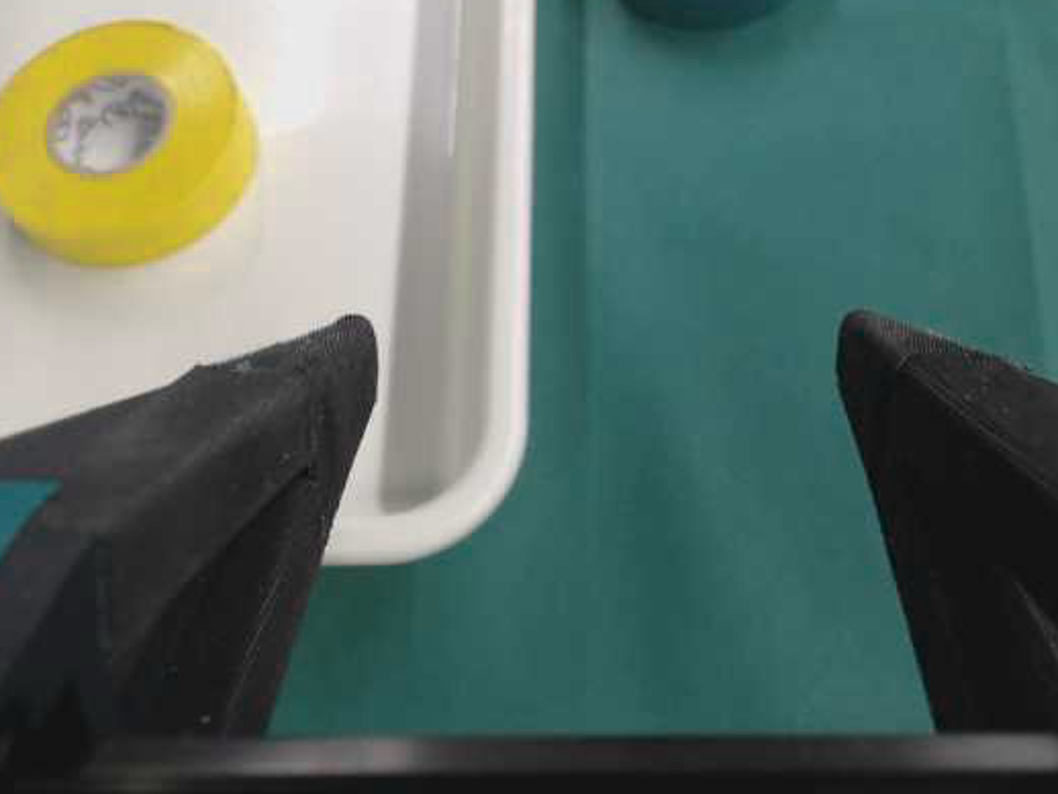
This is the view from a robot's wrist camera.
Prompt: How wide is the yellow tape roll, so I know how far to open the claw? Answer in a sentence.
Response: It's about 0.073m across.

